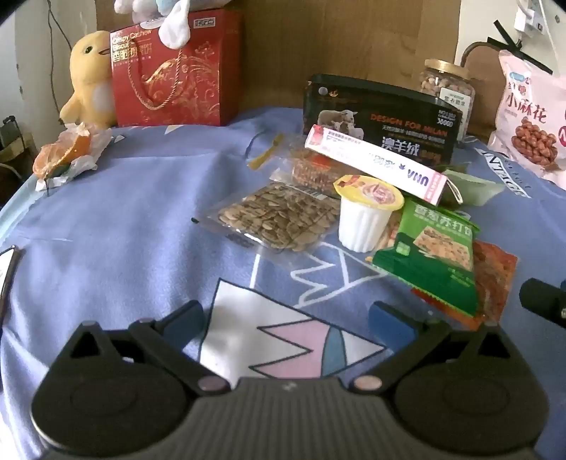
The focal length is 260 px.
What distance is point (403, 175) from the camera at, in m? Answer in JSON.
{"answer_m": 0.170}

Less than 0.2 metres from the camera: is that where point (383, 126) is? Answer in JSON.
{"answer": false}

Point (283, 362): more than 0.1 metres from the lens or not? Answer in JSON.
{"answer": true}

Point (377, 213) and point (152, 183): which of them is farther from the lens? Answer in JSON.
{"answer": "point (152, 183)"}

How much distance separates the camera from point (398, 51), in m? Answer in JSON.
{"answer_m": 0.359}

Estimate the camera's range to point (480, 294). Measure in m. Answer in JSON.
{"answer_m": 0.144}

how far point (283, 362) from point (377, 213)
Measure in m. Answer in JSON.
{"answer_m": 0.102}

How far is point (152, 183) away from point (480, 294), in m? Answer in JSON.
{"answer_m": 0.301}

